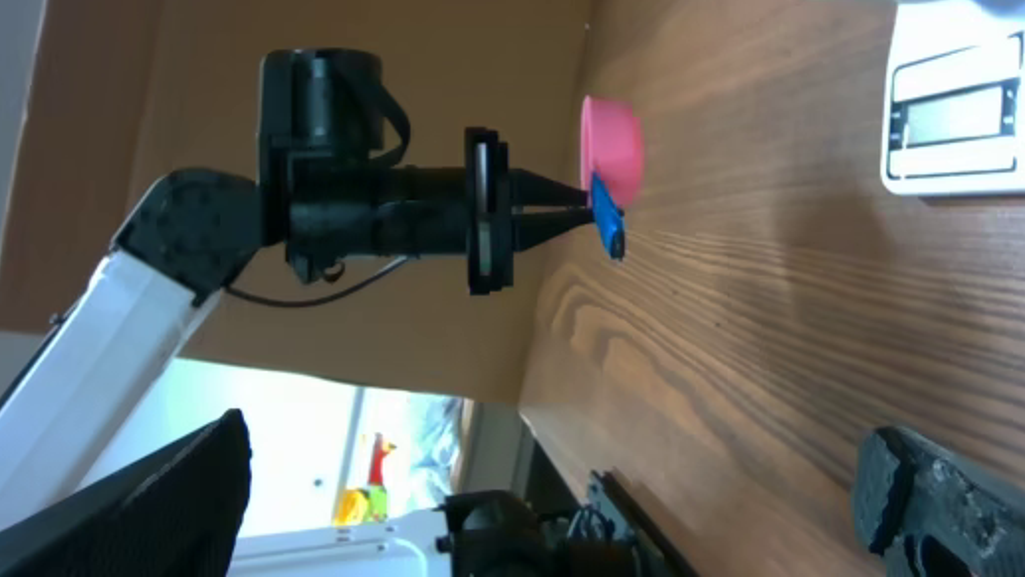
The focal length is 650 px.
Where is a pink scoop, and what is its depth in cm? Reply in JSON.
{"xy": [611, 157], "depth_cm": 39.0}
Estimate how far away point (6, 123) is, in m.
1.28
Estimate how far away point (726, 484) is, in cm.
42.5
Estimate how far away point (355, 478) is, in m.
2.23
